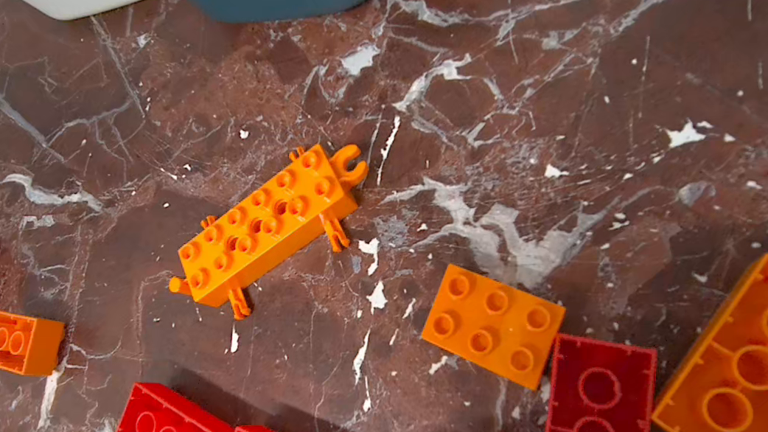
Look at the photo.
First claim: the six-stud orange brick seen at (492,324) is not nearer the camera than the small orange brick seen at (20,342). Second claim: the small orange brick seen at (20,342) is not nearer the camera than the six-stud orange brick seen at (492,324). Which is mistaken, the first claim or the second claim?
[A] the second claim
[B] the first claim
[B]
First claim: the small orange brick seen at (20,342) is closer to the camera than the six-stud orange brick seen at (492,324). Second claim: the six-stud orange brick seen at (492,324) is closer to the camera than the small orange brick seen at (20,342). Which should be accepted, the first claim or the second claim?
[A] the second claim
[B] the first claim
[A]
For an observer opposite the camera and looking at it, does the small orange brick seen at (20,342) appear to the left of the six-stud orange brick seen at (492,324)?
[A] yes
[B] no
[B]
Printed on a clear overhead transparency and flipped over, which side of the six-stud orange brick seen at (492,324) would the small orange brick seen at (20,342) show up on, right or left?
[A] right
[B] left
[A]
